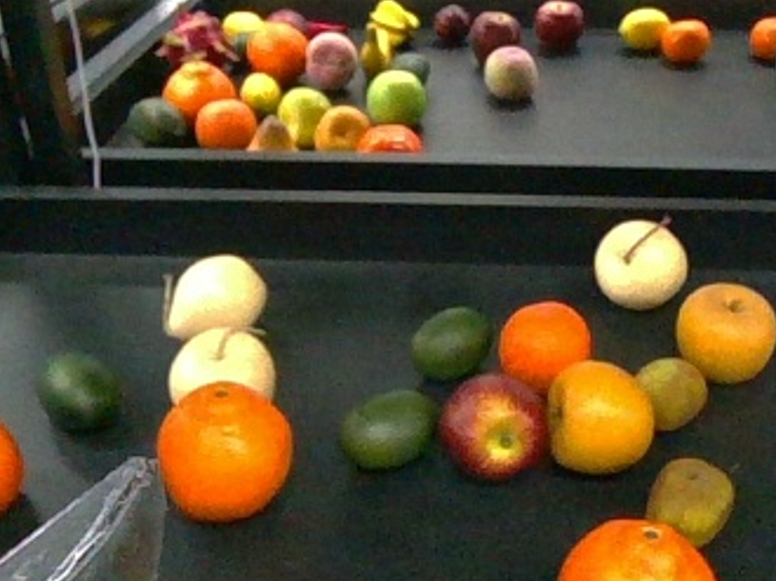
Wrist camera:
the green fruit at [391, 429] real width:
0.07 metres
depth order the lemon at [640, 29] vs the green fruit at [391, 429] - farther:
The lemon
